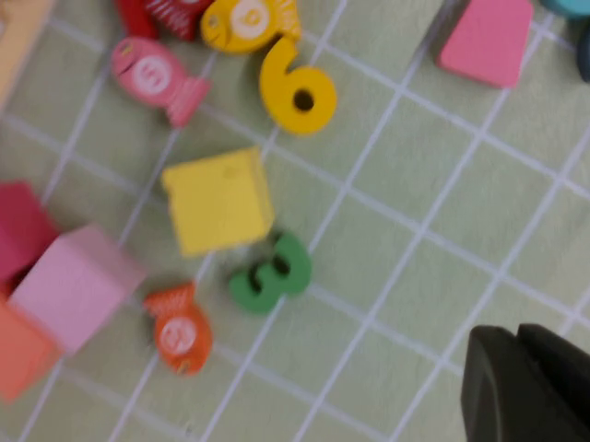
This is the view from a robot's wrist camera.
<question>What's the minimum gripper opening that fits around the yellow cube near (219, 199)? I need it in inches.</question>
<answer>1.7</answer>
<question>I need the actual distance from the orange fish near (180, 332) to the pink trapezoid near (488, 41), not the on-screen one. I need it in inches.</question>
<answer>7.0</answer>
